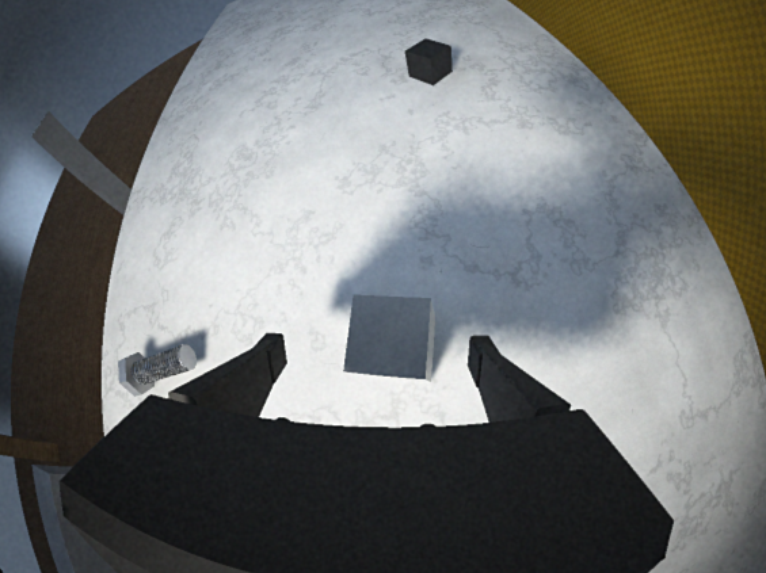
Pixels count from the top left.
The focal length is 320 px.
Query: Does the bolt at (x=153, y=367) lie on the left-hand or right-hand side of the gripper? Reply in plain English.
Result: Relative to the end effector, the bolt at (x=153, y=367) falls on the left.
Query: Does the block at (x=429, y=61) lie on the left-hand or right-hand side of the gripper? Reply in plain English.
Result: Relative to the end effector, the block at (x=429, y=61) falls on the right.
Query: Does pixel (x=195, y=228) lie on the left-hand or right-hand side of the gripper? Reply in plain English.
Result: Relative to the end effector, pixel (x=195, y=228) falls on the left.
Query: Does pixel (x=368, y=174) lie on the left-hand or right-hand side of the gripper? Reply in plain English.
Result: Relative to the end effector, pixel (x=368, y=174) falls on the left.
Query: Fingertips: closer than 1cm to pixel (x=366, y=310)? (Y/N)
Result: N.
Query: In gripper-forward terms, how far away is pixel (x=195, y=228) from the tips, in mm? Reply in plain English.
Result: The fingertips would draw level with pixel (x=195, y=228) after a forward move of 120mm.
